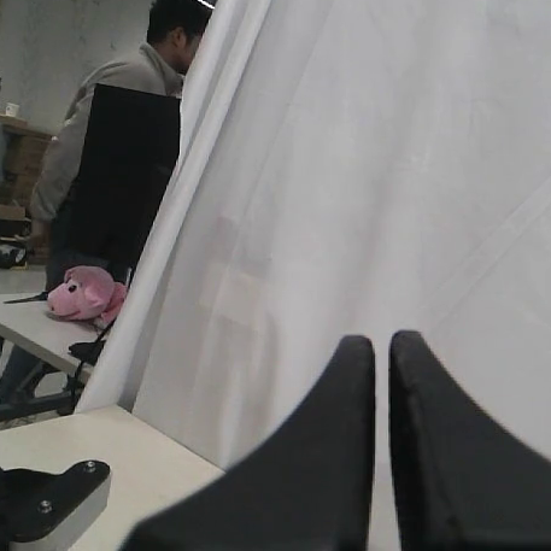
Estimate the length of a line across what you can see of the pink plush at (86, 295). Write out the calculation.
Physical span ≈ 11.0 cm
Edges: (82, 320), (92, 267)
Span in the image = √((92 − 82)² + (320 − 267)²) = 54 px
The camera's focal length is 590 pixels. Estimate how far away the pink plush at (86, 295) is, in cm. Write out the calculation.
Distance from the camera = focal length × physical span / span in the image = 590 × 11.0 / 54 = 120.2 cm
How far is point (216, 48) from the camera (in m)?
0.80
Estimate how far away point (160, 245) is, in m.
0.88
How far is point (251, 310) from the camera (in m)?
0.85
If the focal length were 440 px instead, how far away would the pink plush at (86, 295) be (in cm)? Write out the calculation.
Distance from the camera = focal length × physical span / span in the image = 440 × 11.0 / 54 = 89.6 cm
